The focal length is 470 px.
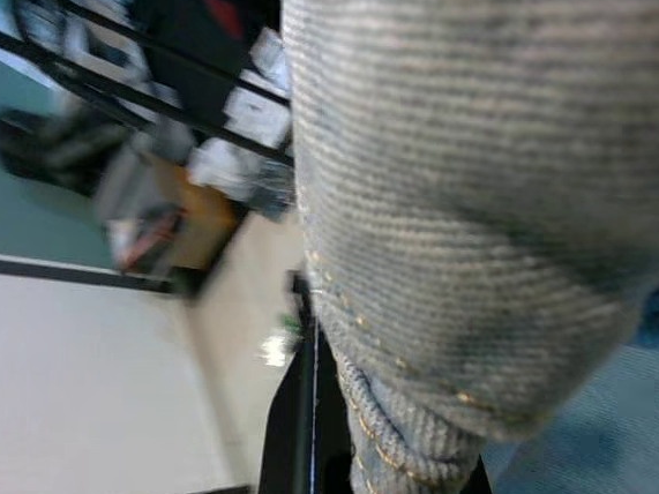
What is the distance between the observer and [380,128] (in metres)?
0.061

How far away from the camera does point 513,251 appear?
0.197 feet

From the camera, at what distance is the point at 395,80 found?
2.30 inches

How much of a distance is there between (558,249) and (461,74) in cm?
2.5

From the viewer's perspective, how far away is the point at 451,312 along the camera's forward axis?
0.061 m

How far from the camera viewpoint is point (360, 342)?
65 mm

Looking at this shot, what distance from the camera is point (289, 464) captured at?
6.3 cm

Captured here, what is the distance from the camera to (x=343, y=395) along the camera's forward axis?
7.1 cm

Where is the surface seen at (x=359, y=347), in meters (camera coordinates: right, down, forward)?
(0.004, 0.014, 0.065)

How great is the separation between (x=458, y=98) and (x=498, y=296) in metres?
0.025

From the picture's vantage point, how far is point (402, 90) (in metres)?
0.058

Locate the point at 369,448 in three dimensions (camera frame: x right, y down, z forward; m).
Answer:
(0.005, 0.026, 0.061)

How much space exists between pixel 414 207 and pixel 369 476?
3.6cm

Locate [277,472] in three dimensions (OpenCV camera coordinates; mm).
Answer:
(-7, 31, 63)

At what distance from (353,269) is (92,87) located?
0.602 metres

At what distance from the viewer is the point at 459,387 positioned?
0.060m
